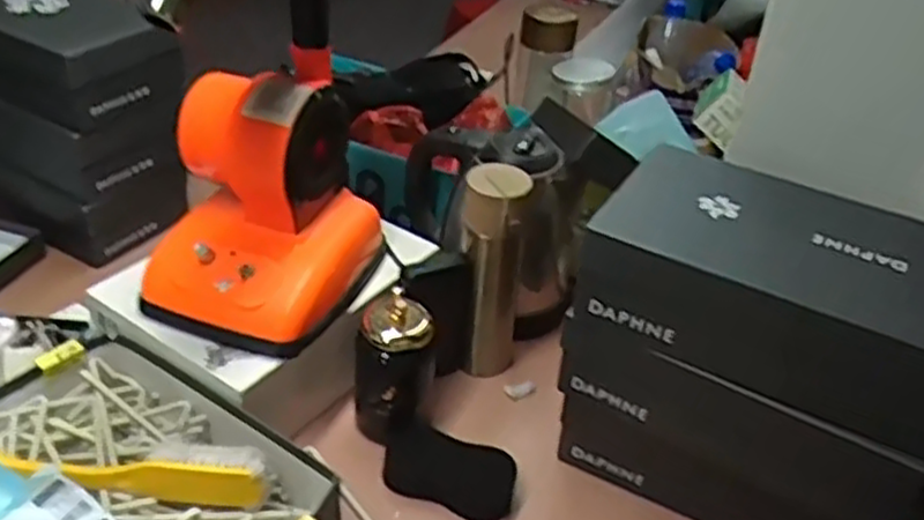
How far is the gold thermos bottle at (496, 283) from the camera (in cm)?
88.2
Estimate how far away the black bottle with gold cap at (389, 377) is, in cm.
80.7
